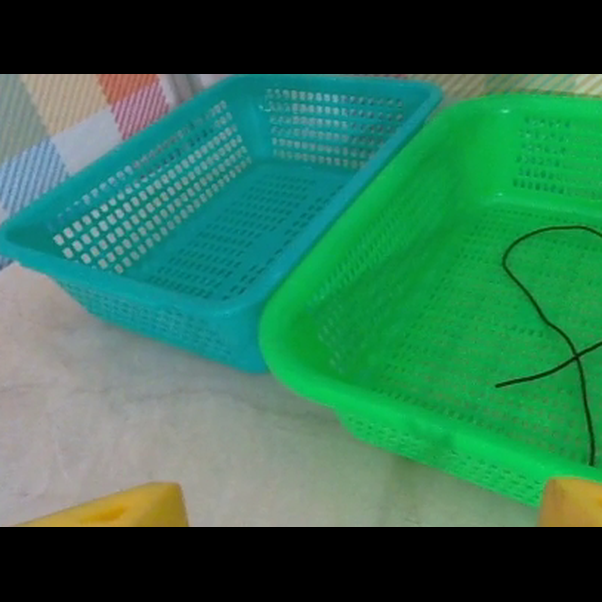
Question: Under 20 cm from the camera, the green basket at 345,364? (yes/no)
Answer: no

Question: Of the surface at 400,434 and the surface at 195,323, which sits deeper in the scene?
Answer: surface at 195,323

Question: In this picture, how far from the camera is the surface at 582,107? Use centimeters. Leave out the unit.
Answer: 48.1

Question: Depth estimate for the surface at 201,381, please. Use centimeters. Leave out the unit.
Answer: 45.9

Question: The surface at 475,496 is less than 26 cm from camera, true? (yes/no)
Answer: no

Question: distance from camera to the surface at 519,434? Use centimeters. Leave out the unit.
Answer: 36.0

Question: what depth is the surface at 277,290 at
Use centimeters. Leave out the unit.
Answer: 36.4

